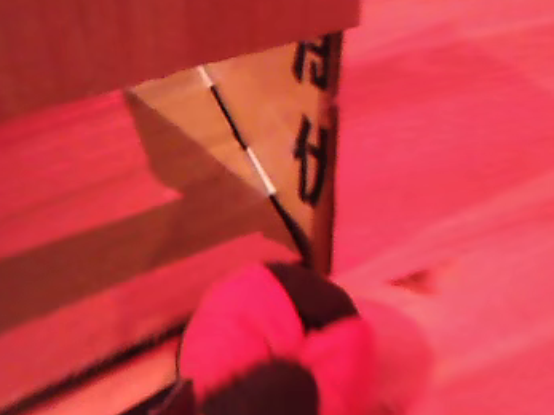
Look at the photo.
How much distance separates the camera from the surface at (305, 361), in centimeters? Roughly 19.6 centimeters from the viewpoint.
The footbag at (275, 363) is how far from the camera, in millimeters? 195 millimeters.
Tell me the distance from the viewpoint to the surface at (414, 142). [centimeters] Close to 32.5 centimeters.
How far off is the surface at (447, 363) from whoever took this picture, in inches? Approximately 9.4 inches.
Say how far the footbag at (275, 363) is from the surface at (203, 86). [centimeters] Around 11.7 centimeters, point to point.
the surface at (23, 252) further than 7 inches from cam yes
